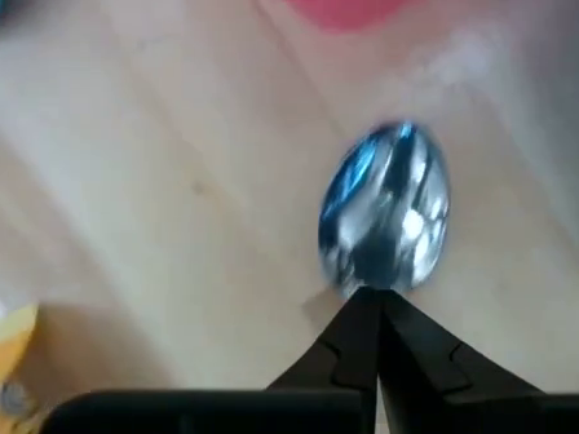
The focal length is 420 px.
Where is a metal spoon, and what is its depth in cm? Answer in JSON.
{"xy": [388, 206], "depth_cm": 12.5}
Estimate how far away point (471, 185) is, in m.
0.134
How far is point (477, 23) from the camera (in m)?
0.127
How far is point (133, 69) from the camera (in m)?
0.133
